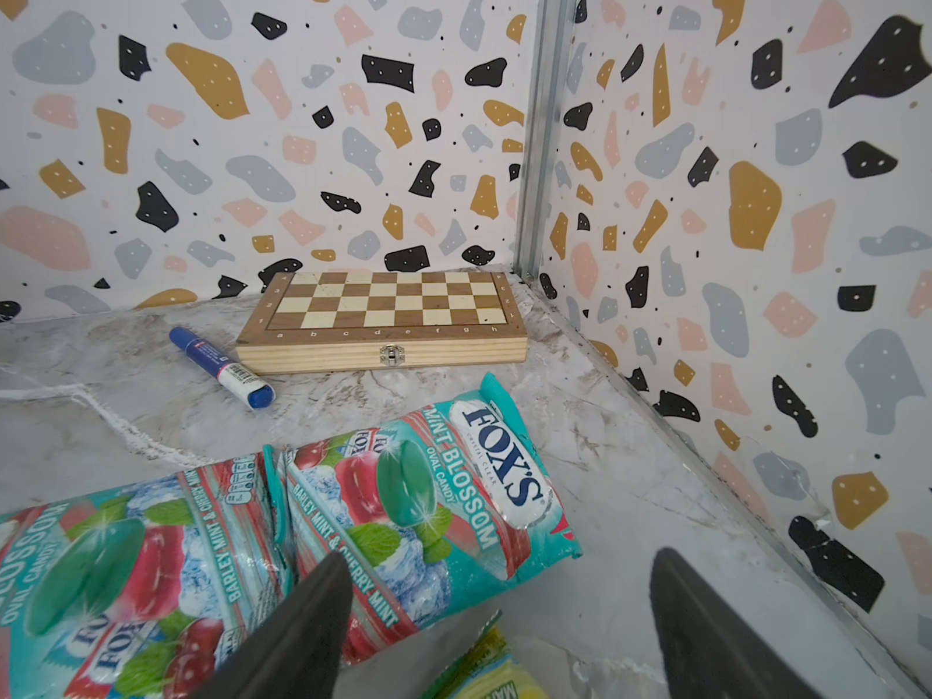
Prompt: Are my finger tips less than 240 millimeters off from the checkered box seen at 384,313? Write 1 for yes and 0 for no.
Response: 0

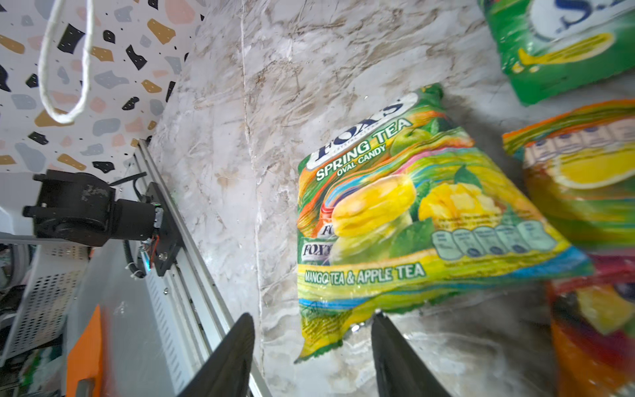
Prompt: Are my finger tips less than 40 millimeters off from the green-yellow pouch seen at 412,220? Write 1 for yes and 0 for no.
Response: 0

